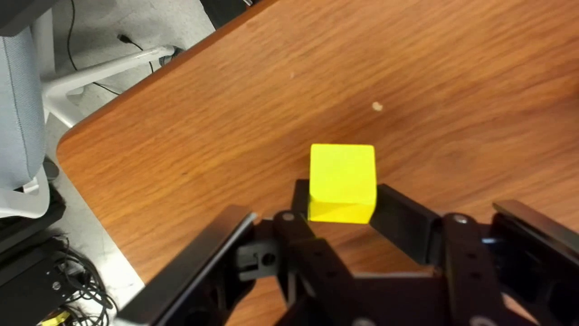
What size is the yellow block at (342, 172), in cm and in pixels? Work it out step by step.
Physical span ~ 3.7 cm
Edge pixels: (341, 223), (344, 144)
Span in the image = sqrt((344 - 341)**2 + (223 - 144)**2) = 79 px
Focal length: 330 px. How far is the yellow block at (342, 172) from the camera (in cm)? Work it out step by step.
Depth = focal length * physical span / span in the image = 330 * 3.7 / 79 = 15.5 cm
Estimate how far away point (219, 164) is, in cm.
19.4
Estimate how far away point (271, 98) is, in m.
0.180
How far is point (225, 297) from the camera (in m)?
0.094
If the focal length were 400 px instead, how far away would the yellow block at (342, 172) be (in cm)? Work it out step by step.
Depth = focal length * physical span / span in the image = 400 * 3.7 / 79 = 18.7 cm
